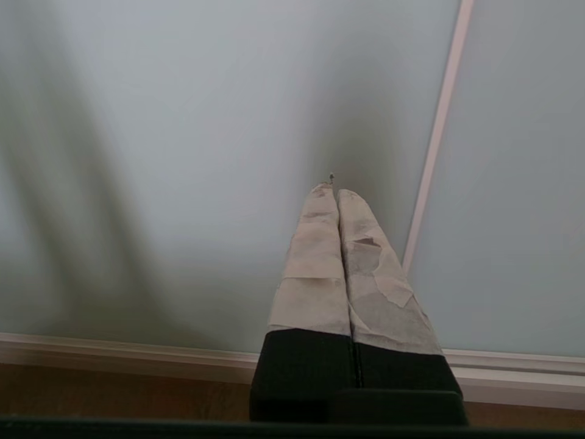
Relative to the camera, is the slim divider strip at (436, 139) farther off than the bottom rail at (118, 351)? Return JSON.

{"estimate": false}

Relative to the camera, is the spot at (296, 80) farther off than the spot at (584, 314)? Return JSON.

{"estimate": false}

Relative to the camera, is the spot at (564, 203) farther off than the spot at (481, 267)? Return JSON.

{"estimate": false}

How far off is the spot at (485, 160) from whoever took this picture? (in millimetres) Return JSON.

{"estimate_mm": 456}

distance from the bottom rail at (118, 351) to the slim divider strip at (436, 139)? (in millimetres) Return JSON.

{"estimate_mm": 728}

Need depth of the spot at (396, 74) from the camera. (in millimetres) Return JSON.

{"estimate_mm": 410}

